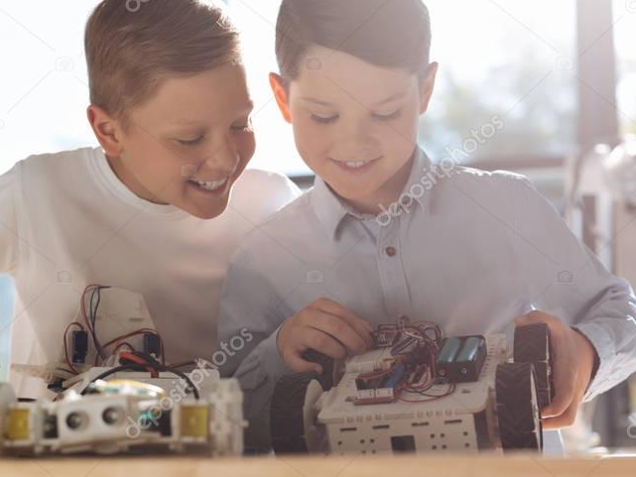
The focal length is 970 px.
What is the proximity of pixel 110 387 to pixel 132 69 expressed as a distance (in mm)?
498

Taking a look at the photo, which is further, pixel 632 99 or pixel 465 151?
pixel 632 99

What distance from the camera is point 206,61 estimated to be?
120cm

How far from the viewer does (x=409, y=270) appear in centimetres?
116

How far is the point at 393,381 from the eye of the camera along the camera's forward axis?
3.22 feet

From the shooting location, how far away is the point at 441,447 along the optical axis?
925 mm

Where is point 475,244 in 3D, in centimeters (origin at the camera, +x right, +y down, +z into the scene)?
(19, 1, 117)

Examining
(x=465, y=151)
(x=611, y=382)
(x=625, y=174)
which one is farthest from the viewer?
(x=625, y=174)

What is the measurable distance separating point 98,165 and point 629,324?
2.28ft

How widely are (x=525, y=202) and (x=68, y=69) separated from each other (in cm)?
70

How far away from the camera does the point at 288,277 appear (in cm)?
120

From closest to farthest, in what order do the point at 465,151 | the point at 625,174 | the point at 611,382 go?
the point at 611,382, the point at 465,151, the point at 625,174

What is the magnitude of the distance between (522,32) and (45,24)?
1258 mm

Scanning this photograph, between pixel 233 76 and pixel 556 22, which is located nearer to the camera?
pixel 233 76

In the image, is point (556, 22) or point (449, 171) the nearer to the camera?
point (449, 171)

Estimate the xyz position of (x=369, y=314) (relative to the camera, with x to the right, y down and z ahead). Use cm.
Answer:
(6, 9, 116)

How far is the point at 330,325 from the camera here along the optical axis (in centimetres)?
110

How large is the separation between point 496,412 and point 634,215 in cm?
139

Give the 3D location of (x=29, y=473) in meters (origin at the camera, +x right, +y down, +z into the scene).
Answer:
(-0.21, 0.17, 0.73)

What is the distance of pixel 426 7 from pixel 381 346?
1.42 feet

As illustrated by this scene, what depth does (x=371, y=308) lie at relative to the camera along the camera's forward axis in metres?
1.16

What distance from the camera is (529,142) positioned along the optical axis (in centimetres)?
260

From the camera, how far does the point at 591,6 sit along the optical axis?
2341mm
